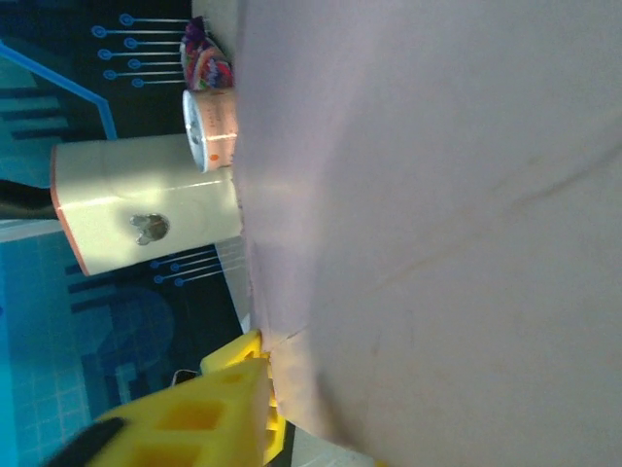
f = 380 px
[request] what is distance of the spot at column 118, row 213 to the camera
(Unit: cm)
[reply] 41.8
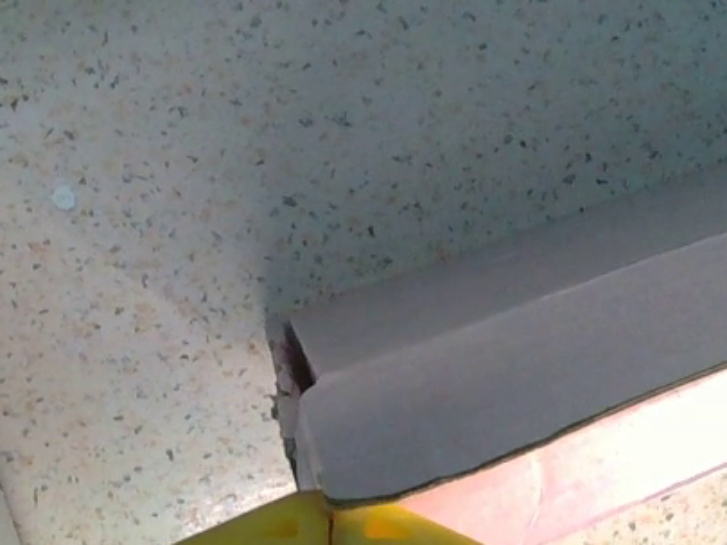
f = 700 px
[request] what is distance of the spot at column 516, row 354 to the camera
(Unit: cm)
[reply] 9.9
